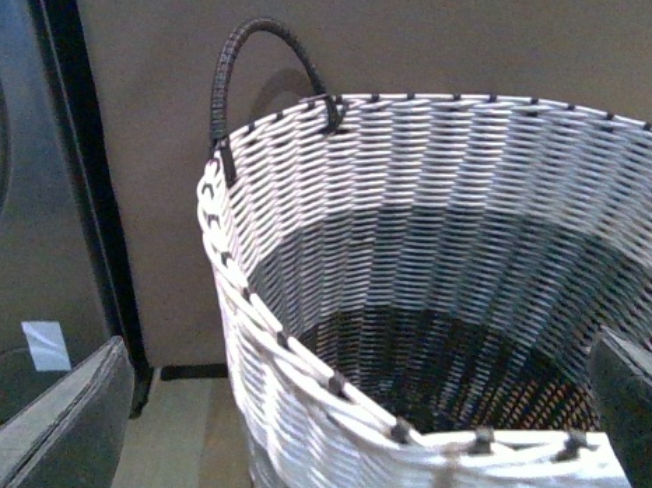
**Question:** Which one's nearer, the point at (556,232) or the point at (281,418)?
**Answer:** the point at (281,418)

**Question:** How much distance separates the camera from the point at (312,295) in centimeters?
**Answer:** approximately 48.6 centimetres

**Question:** What distance is the point at (500,364) from the camera at in centimeters?
**Answer:** approximately 54.0 centimetres

